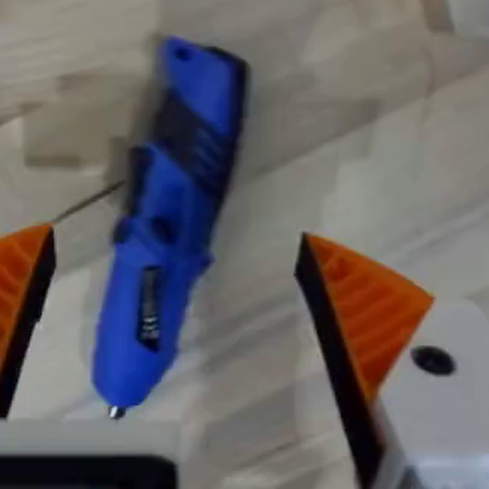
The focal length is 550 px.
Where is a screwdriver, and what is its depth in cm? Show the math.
Pixel: (165, 243)
Edges: (119, 221), (210, 244)
Size in the image = √((210 - 119)² + (244 - 221)²) = 94 px
Real size ≈ 4.9 cm
Distance from the camera = focal length × real size / size in the image = 550 × 4.9 / 94 = 28.7 cm
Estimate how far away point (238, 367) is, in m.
0.364
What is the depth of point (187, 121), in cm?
25.6
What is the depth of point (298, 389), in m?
0.377
